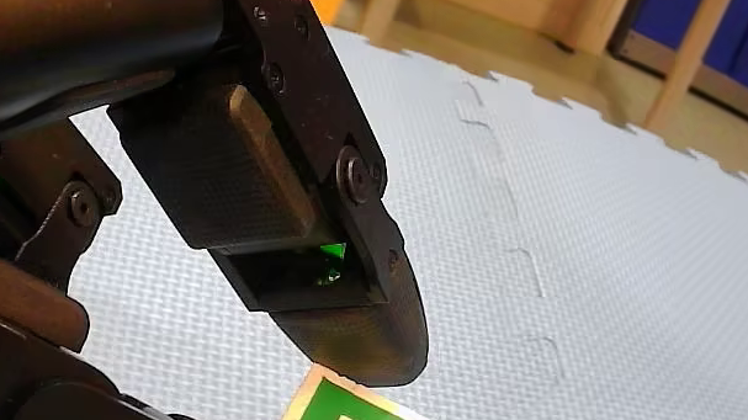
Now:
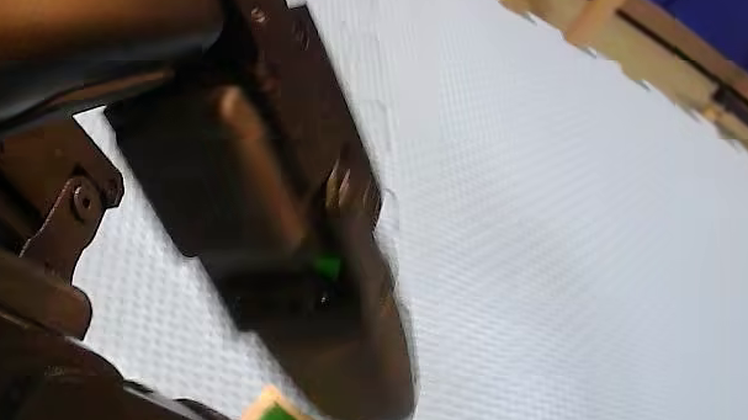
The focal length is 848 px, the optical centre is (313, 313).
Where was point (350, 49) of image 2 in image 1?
[487, 205]
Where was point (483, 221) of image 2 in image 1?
[641, 354]
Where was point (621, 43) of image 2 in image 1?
[702, 123]
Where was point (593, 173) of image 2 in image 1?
[723, 279]
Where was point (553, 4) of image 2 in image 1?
[630, 95]
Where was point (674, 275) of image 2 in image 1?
out of view
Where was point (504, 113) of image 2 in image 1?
[637, 240]
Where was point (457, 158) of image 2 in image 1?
[606, 296]
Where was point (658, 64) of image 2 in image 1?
[739, 136]
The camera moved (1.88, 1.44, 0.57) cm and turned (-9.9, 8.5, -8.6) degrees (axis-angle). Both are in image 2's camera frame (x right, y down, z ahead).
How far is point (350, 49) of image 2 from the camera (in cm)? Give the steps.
Match in image 1: (487, 205)
Lens distortion: too large to triangulate
Estimated depth ≈ 37.2 cm
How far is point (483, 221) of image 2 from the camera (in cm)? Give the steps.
Match in image 1: (641, 354)
Lens distortion: too large to triangulate
Estimated depth ≈ 35.0 cm
